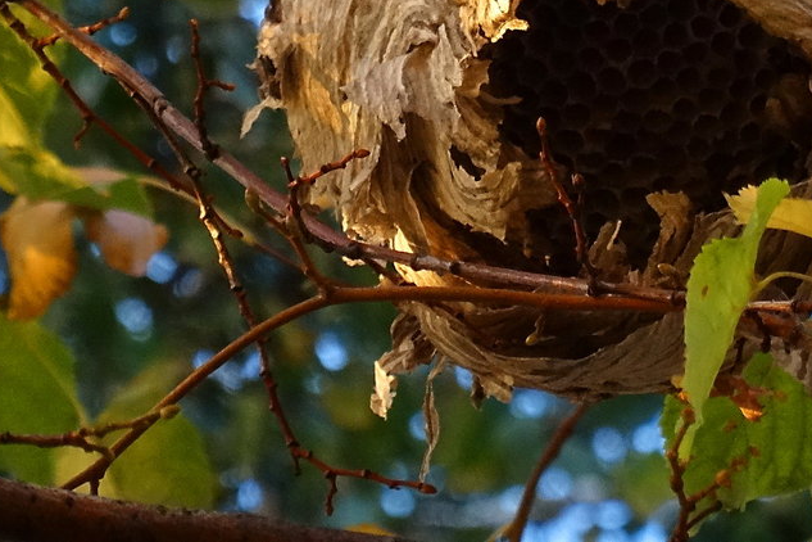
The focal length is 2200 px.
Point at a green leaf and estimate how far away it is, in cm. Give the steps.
Location: (720, 302)
Edges: (679, 450), (766, 181)
Apparent size = sqrt((766 - 679)**2 + (450 - 181)**2) = 283 px
Actual size ~ 5.1 cm
Distance = focal length * actual size / apparent size = 2200 * 5.1 / 283 = 39.6 cm
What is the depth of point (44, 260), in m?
0.569
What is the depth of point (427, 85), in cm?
51.2
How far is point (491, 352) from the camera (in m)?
0.522
